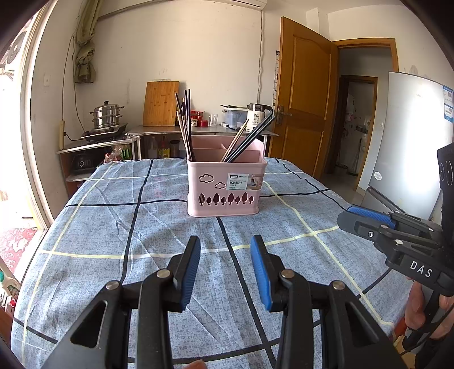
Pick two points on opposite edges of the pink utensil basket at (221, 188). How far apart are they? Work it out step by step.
True size ≈ 13.6 cm
Opposite edges: (188, 176), (263, 176)
Apparent size = 263 - 188 = 75 px
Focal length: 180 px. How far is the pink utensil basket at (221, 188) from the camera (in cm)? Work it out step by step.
Distance from the camera = focal length · true size / apparent size = 180 · 13.6 / 75 = 32.6 cm
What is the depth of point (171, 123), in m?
1.432
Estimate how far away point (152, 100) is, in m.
1.313
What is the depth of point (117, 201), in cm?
34.1
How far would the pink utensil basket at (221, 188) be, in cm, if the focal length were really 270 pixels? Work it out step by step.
Distance from the camera = focal length · true size / apparent size = 270 · 13.6 / 75 = 49.0 cm
